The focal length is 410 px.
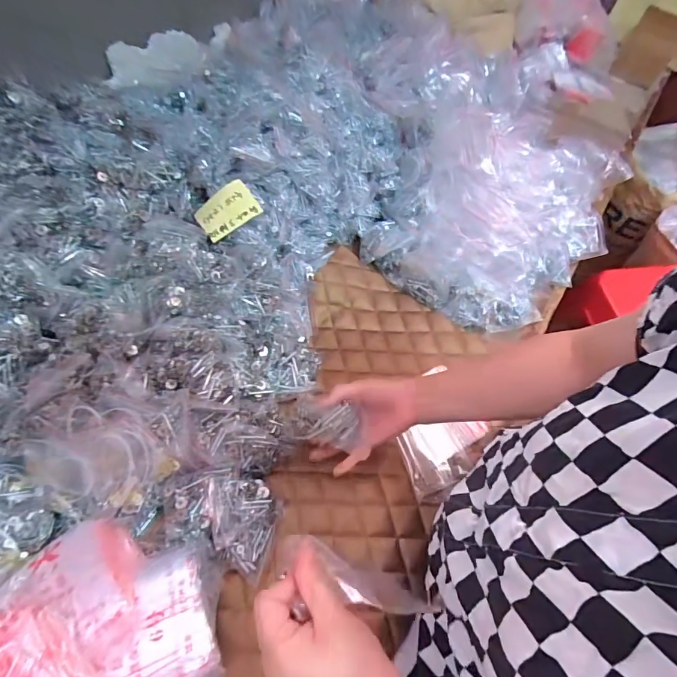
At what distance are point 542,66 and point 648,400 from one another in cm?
130.2

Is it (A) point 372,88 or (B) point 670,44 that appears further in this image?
(B) point 670,44

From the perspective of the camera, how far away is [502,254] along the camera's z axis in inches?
27.59

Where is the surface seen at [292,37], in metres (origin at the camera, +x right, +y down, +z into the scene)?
(-0.092, -0.604, 0.831)

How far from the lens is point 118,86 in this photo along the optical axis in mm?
753

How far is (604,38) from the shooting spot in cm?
121.0

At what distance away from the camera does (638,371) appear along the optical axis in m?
0.255

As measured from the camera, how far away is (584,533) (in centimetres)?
23.0

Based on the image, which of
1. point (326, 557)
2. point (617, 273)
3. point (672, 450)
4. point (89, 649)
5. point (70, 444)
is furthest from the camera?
point (617, 273)

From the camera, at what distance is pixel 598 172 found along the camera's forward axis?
2.799 ft

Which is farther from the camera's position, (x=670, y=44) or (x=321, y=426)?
(x=670, y=44)

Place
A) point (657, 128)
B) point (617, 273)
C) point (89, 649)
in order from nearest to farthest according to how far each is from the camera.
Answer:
point (89, 649), point (617, 273), point (657, 128)

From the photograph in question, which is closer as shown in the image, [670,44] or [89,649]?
[89,649]

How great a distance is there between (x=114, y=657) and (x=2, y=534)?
7.73 inches

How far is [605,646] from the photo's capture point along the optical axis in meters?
0.191

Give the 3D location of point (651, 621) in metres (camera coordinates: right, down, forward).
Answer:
(0.137, 0.124, 0.181)

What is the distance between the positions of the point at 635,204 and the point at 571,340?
1330 millimetres

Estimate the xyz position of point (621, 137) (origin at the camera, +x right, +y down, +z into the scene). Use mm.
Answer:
(748, -530, 1091)

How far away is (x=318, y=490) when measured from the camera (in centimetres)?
56.6

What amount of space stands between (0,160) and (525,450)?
76.7 cm

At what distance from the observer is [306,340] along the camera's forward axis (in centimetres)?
66.9

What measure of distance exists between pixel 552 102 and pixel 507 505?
1.271 m

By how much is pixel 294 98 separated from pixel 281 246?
9.41 inches
